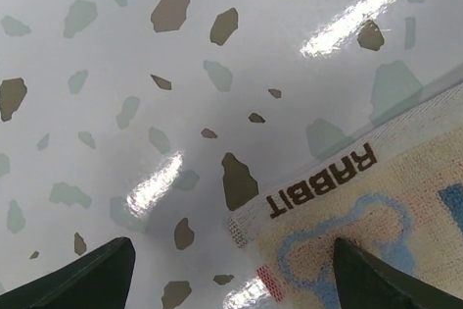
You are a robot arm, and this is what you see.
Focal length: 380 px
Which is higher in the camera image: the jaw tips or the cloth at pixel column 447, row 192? the cloth at pixel column 447, row 192
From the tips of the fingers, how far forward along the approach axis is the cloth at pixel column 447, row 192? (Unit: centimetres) 1.2
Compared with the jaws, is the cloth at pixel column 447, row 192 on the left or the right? right
